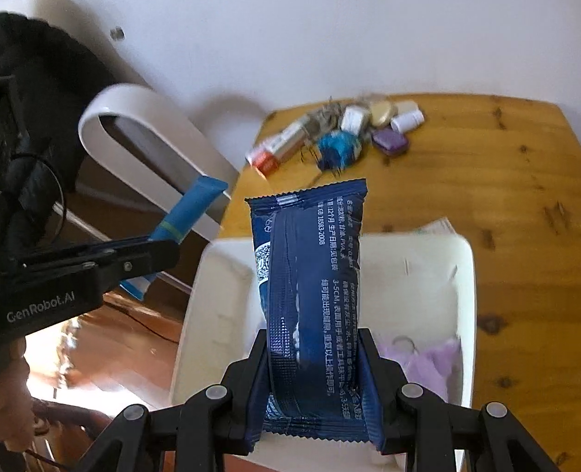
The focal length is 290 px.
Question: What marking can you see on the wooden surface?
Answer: The wood has dark knots scattered across its brown grain.

Question: distance from camera to the dark blue foil packet located at (311,289)? Roughly is fine.
Answer: 10 centimeters

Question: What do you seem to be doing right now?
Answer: I seem to be moving a packaged item into or out of a white bin.

Question: Next, the distance between the dark blue foil packet located at (311,289) and the spot at (327,212). Roughly is fine.
Answer: 3 centimeters

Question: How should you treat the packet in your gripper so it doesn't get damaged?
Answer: Hold it gently but firmly, because squeezing too hard could burst the wrapper or crush what's inside.

